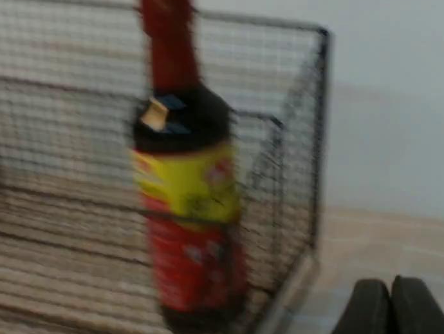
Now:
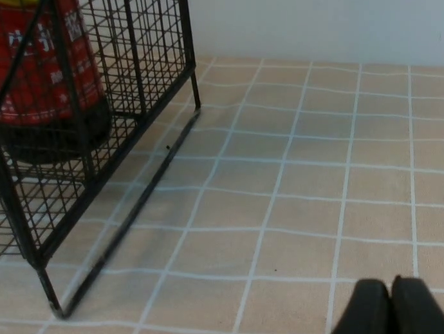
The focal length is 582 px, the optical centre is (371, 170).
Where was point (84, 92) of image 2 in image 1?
[234, 280]
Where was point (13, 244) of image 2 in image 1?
out of view
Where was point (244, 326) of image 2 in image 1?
out of view
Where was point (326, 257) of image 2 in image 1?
out of view
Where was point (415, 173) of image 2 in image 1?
out of view
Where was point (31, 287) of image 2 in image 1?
out of view
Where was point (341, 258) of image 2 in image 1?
out of view
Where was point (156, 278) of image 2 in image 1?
out of view
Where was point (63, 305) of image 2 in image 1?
out of view
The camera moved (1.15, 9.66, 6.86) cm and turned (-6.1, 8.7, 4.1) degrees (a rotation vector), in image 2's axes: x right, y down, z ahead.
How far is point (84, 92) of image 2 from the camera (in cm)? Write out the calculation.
In image 1: (234, 280)
Lens distortion: small
Corrected for the turn = (234, 280) rotated by (6.1, -8.7, -4.1) degrees = (146, 233)
Disparity in y = 233 - 92 = 141 px
Pixels from centre = 233 - 170 = 63 px
Depth = (focal length · move down - pixels from centre · move ahead) / disparity = (582 · 9.66 - 63 · 6.86) / 141 = (5622.12 - 432.18) / 141 = 5189.94 / 141 = 36.8 cm
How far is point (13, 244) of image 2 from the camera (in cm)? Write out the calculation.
In image 1: out of view, so can't triangulate
Depth by eye ≈ 36.7 cm
